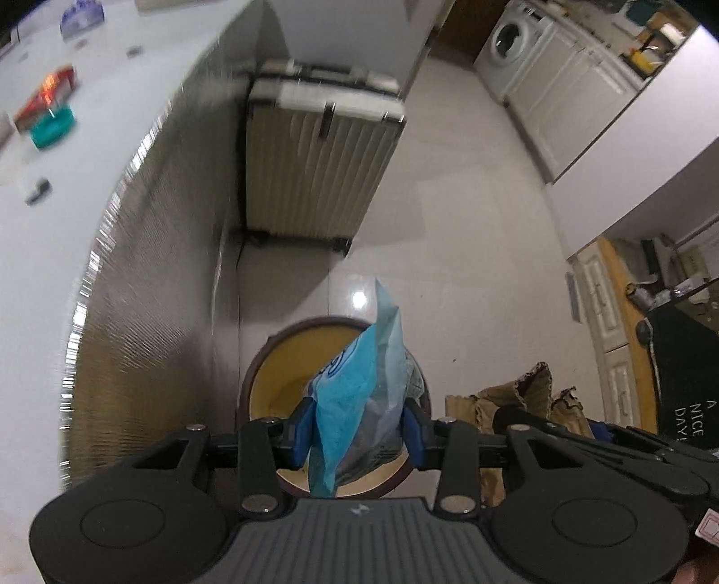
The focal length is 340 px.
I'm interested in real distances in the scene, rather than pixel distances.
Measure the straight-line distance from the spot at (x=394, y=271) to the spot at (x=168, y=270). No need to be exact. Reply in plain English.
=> The spot at (x=168, y=270) lies at a distance from the spot at (x=394, y=271) of about 88cm.
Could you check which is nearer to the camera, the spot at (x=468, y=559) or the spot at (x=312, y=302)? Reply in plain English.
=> Of the spot at (x=468, y=559) and the spot at (x=312, y=302), the one in front from the camera's view is the spot at (x=468, y=559).
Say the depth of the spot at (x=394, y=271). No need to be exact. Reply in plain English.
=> Seen from the camera, the spot at (x=394, y=271) lies at a depth of 111cm.
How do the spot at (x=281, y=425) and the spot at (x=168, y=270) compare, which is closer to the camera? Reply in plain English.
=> Between the spot at (x=281, y=425) and the spot at (x=168, y=270), the one more in the foreground is the spot at (x=281, y=425).
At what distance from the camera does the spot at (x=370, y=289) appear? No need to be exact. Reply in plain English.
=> The depth of the spot at (x=370, y=289) is 106cm.
